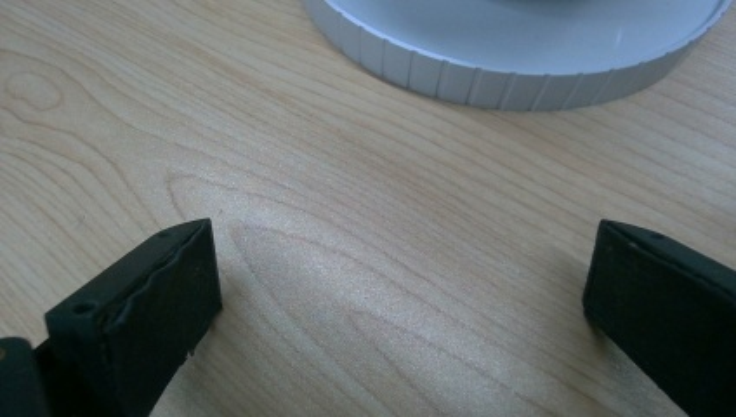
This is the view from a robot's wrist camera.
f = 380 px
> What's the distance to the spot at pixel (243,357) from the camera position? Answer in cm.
9.0 cm
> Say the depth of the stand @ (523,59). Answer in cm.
11.5 cm
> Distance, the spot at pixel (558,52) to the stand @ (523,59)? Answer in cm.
1.3 cm
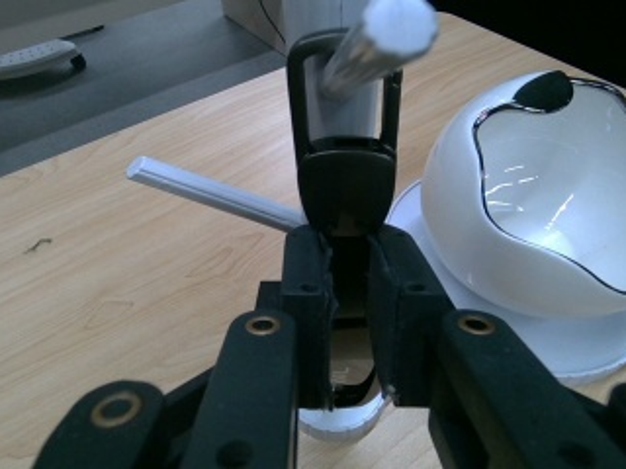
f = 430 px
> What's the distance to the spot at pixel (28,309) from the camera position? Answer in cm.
27.0 cm
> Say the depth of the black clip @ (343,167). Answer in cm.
9.2 cm
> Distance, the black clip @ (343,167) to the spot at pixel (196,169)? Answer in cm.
28.6 cm
